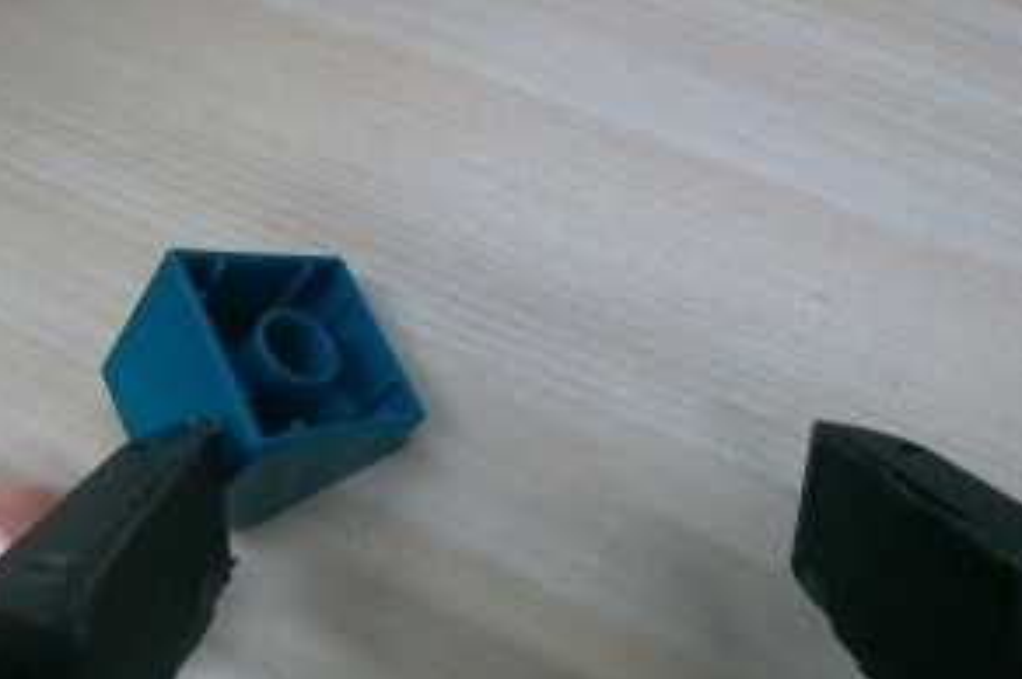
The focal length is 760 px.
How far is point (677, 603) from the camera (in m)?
0.115
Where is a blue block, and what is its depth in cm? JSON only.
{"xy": [250, 348], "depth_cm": 10.4}
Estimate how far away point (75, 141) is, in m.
0.147
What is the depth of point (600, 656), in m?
0.114
